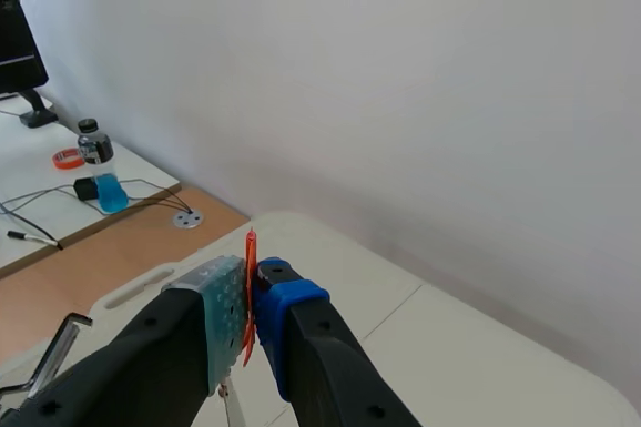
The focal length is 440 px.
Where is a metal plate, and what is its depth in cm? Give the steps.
Position in the image: (183, 221)
Opposite edges: (173, 222), (204, 217)
Size in the image = sqrt((204 - 173)^2 + (222 - 217)^2) = 31 px
True size ≈ 7.5 cm
Depth = focal length * true size / size in the image = 440 * 7.5 / 31 = 106.5 cm
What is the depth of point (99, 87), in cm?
126.4
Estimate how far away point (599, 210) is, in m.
0.521
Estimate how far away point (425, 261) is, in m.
0.757
